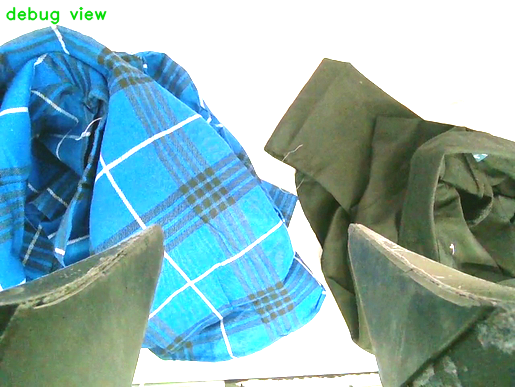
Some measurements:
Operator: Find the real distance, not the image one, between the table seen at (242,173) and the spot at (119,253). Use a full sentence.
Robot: The straight-line distance between the table seen at (242,173) and the spot at (119,253) is 19.7 centimeters.
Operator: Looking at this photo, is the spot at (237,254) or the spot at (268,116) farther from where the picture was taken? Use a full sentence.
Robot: Measured from the camera, the farther of the spot at (237,254) and the spot at (268,116) is the spot at (268,116).
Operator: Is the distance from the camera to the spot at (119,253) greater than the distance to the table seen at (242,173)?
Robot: No.
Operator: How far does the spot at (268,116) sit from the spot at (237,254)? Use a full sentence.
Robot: The distance of the spot at (237,254) from the spot at (268,116) is about 18.4 centimeters.
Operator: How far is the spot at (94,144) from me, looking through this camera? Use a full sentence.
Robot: In this image, the depth of the spot at (94,144) is roughly 25.1 centimeters.
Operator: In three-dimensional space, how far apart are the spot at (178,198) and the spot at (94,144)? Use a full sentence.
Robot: The distance separating the spot at (178,198) and the spot at (94,144) is roughly 7.9 centimeters.
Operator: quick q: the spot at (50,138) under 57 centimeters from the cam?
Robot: Yes.
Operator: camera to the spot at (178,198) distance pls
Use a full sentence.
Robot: The distance from the camera to the spot at (178,198) is 26.1 centimeters.
